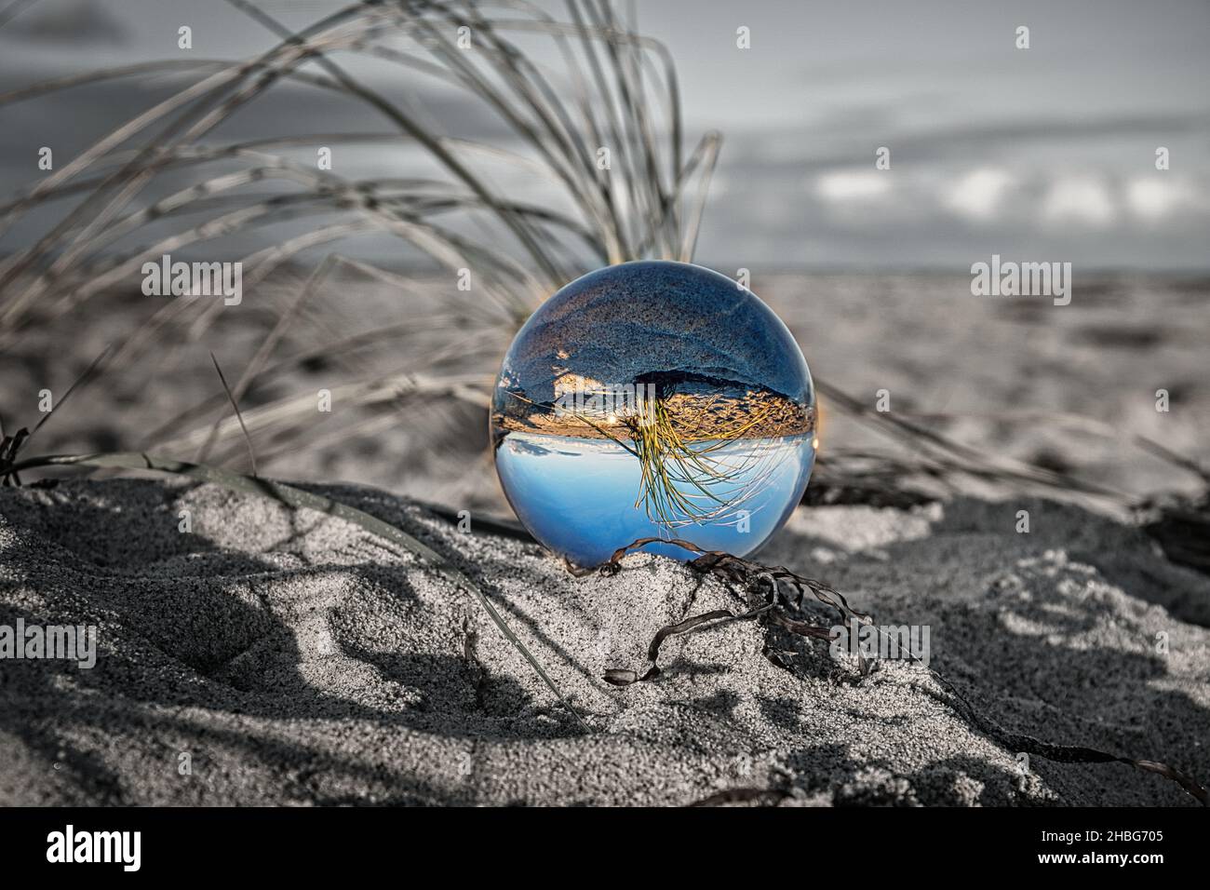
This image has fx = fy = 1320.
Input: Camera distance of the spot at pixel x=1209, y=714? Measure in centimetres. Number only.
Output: 33.2
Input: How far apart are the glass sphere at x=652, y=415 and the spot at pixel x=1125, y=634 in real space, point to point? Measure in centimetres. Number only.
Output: 15.6
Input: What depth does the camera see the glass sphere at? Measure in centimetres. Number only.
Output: 30.6
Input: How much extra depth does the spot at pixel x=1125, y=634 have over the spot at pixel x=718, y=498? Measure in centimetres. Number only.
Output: 5.0
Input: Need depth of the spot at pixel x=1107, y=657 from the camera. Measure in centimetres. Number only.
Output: 35.4
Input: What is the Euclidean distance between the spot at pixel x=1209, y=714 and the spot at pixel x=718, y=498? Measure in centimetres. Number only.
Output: 13.7
